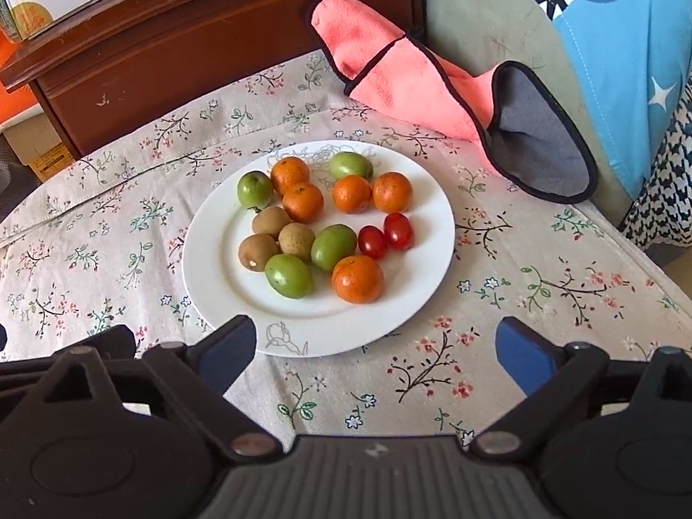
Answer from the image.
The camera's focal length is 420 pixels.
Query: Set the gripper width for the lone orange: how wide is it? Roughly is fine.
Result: Looks like 34 mm.
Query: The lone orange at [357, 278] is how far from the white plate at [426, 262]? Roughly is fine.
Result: Looks like 53 mm.
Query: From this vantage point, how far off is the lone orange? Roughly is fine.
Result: Estimated at 253 mm.
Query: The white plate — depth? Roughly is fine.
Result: Around 280 mm.
